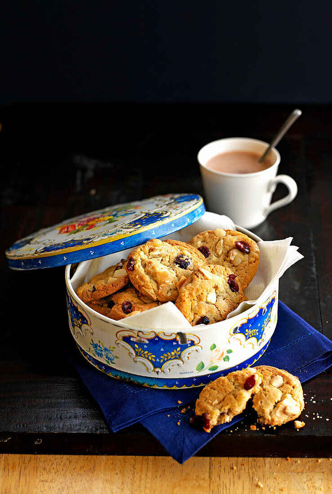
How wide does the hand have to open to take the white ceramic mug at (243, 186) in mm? 95 mm
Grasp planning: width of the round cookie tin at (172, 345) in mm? 170 mm
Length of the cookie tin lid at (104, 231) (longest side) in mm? 195 mm
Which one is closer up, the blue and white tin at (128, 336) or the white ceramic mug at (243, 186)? the blue and white tin
